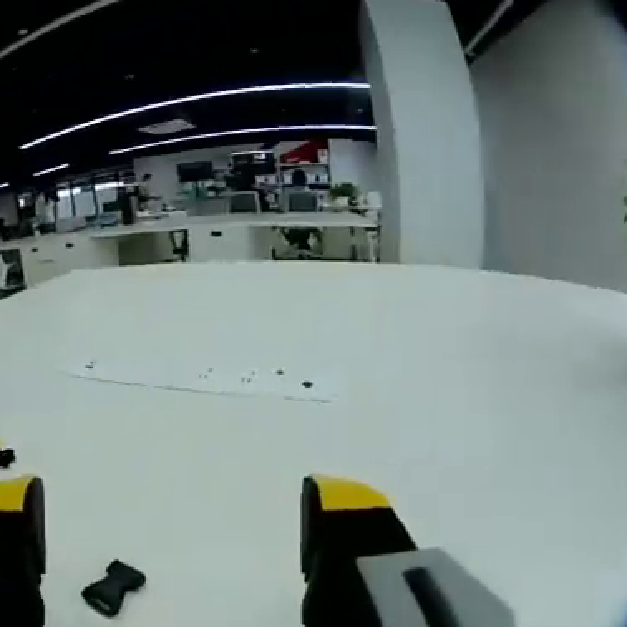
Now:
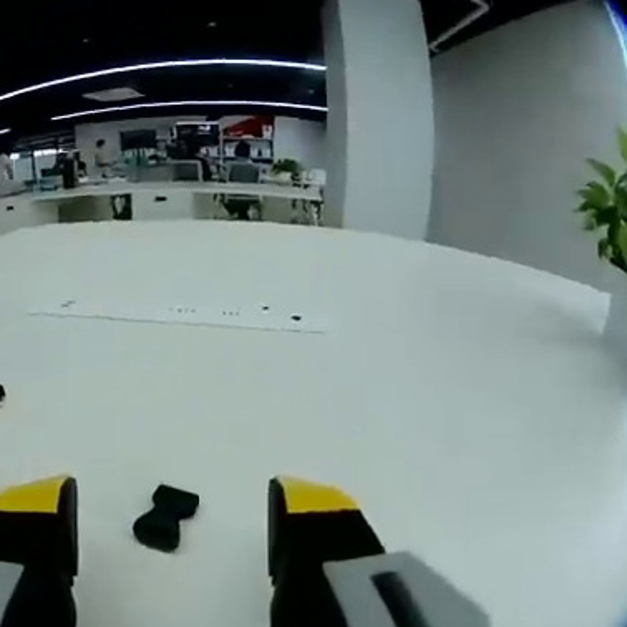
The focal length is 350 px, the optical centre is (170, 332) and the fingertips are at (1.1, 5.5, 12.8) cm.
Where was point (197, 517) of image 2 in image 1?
[144, 591]
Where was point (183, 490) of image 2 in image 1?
[133, 568]
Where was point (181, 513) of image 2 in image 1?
[127, 586]
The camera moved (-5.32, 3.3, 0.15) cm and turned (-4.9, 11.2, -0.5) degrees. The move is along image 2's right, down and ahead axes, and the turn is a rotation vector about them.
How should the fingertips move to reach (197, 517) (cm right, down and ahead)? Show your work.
Match in image 1: (144, 591)
Lens distortion: too large to triangulate
Estimated depth ≈ 13.9 cm
Right of the camera ≈ 1.2 cm
Down from the camera ≈ 8.2 cm
Offset = (right, down, depth) - fingertips = (1.2, 8.2, 13.9) - (1.1, 5.5, 12.8) = (0.1, 2.7, 1.1) cm
Between the fingers? no
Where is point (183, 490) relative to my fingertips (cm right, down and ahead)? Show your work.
Match in image 1: (133, 568)
Lens distortion: significant, but it mostly cancels in the depth
Without the rotation = (133, 568) rotated by (4.9, -11.2, 0.5) degrees = (63, 534)
Parallax in x = 63 - 183 = -120 px
Pixels from centre = 63 - 170 = -107 px
Depth = (focal length × move right - pixels from centre × move ahead) / parallax = (350 × (-5.32) - (-107) × 0.15) / (-120) = (-1862 - (-16.05)) / (-120) = -1845.95 / (-120) = 15.4 cm
Right of the camera ≈ 0.6 cm
Down from the camera ≈ 7.4 cm
Offset = (right, down, depth) - fingertips = (0.6, 7.4, 15.4) - (1.1, 5.5, 12.8) = (-0.5, 1.9, 2.6) cm
Between the fingers? no
